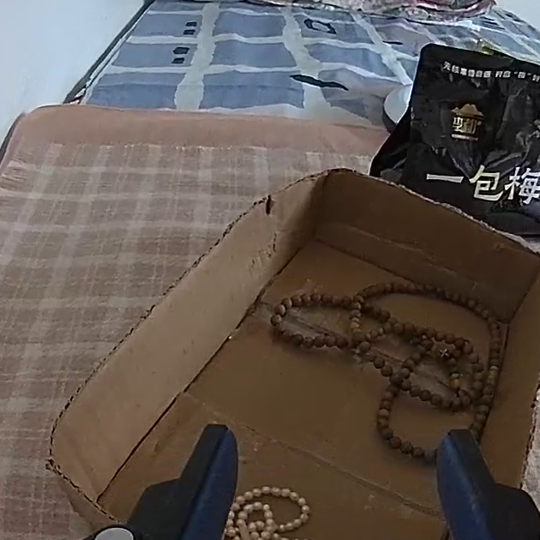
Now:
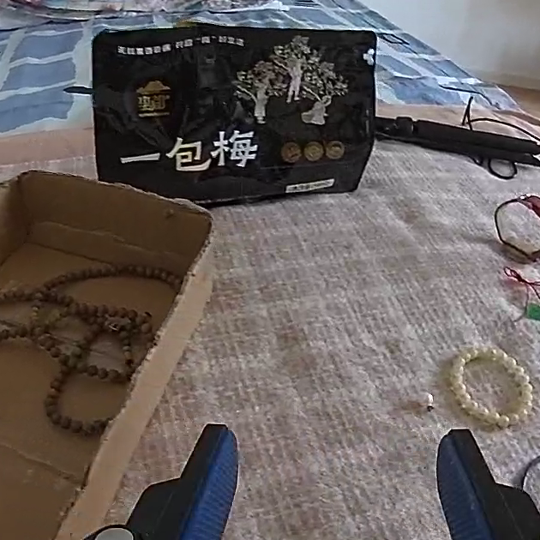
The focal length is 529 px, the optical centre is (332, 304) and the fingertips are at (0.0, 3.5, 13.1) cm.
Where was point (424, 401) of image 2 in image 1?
out of view
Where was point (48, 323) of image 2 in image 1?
[370, 337]
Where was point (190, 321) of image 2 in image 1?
[537, 360]
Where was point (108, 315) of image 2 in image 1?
[434, 338]
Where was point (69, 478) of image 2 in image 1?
[415, 507]
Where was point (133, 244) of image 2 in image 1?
[445, 267]
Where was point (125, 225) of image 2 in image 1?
[443, 247]
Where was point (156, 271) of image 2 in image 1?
[463, 298]
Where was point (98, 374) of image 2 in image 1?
[431, 399]
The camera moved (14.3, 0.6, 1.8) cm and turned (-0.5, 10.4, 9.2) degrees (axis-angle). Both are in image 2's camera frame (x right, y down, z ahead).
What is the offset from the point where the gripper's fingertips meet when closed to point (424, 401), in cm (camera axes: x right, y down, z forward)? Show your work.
Same point in image 1: out of view, so can't triangulate
Depth by eye ~ 31.2 cm
Right of the camera = (x - centre x) * depth / focal length = (424 - 332) * 31.2 / 529 = 5.4 cm
Down from the camera = (y - centre y) * depth / focal length = (401 - 304) * 31.2 / 529 = 5.7 cm
From the fingertips = (right, down, depth) - fingertips = (5.4, 5.7, 31.2) - (0.0, 3.5, 13.1) = (5.4, 2.2, 18.1) cm
Is that point where the fingertips would close? no
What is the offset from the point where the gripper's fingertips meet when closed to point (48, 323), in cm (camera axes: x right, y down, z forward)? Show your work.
Same point in image 1: (370, 337)
Lens distortion: too large to triangulate
Depth by eye ~ 29.7 cm
Right of the camera ~ -17.8 cm
Down from the camera ~ 1.2 cm
From the fingertips = (right, down, depth) - fingertips = (-17.8, 1.2, 29.7) - (0.0, 3.5, 13.1) = (-17.8, -2.3, 16.6) cm
Is that point where the fingertips would close? no
